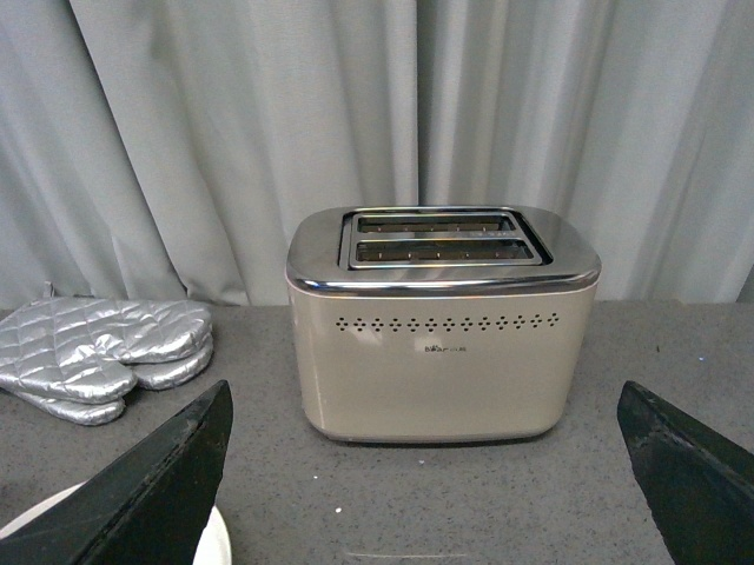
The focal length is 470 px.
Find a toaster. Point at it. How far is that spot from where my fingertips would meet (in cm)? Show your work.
Where the fingertips would meet: at (414, 393), depth ≈ 10.0 cm
Toaster: at (441, 318), depth ≈ 34.7 cm
Ahead = object depth - fingertip depth = 34.7 - 10.0 = 24.7 cm
Right of the fingertips ≈ 3.9 cm
Down from the fingertips ≈ 0.0 cm
Straight-line distance = √(ahead² + right² + down²) = √(24.7² + 3.9² + 0.0²) = 25.0 cm
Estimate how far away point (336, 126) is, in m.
0.515
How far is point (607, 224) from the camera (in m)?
0.621
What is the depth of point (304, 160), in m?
0.529
